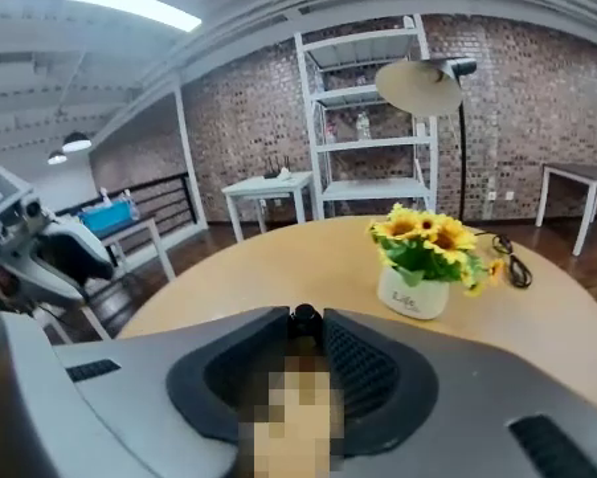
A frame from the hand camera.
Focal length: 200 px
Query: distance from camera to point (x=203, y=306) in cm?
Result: Estimated at 42.6cm.
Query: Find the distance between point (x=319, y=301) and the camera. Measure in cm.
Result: The camera is 40.1cm from point (x=319, y=301).
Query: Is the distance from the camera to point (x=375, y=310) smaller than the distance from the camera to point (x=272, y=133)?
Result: Yes
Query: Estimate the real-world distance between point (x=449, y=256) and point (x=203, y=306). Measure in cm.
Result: Straight line: 47.2cm.
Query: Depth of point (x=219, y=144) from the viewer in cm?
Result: It's about 261.4cm away.
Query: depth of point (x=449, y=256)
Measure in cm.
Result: Looks like 22.2cm.
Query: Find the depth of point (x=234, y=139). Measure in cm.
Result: 248.9cm from the camera.
